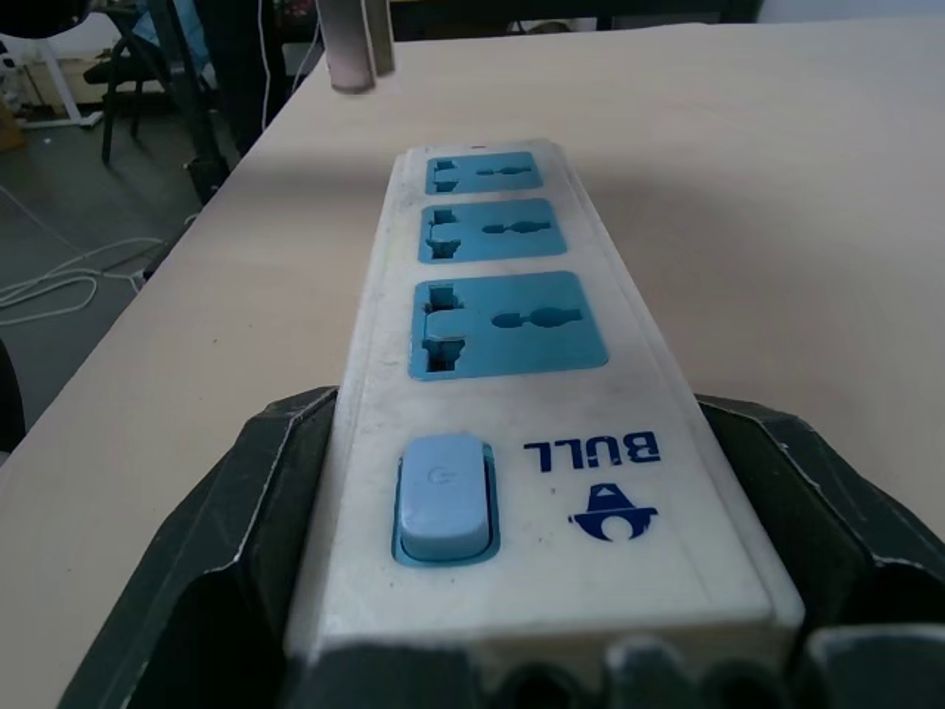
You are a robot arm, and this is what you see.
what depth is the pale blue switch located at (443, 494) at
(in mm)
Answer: I'd estimate 71 mm.
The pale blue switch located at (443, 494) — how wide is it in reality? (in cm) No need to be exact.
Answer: About 1 cm across.
